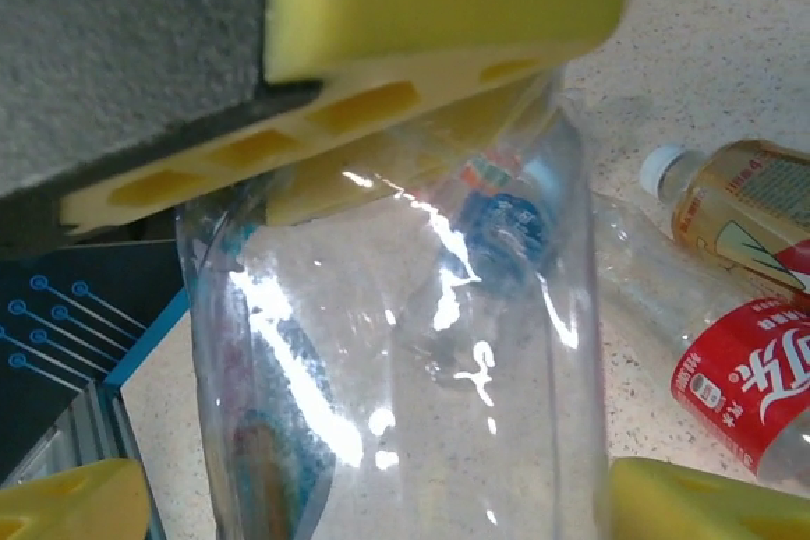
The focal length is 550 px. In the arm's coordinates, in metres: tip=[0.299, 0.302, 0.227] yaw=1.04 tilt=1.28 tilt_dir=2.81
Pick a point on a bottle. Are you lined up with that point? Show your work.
Bottle: pixel (731, 346)
Going straight down, the gripper lands at: (374, 486)
Error right in the picture ≈ 0.072 m
Error up in the picture ≈ 0.091 m
Picture right, in the arm's axes = (cos(yaw), sin(yaw)) = (cos(1.04), sin(1.04)) = (0.506, 0.862)
Picture up, in the arm's axes = (-sin(yaw), cos(yaw)) = (-0.862, 0.506)
Move = error right × picture right + error up × picture up = 0.072 × (0.506, 0.862) + 0.091 × (-0.862, 0.506) = (-0.042, 0.108) m
Target = tip + move = (0.299, 0.302) + (-0.042, 0.108) = (0.257, 0.410) m
Length of the move = √((-0.042)² + 0.108²) = 0.116 m
Lined up (within 0.02 m)? 0.116 ≥ 0.02, so no
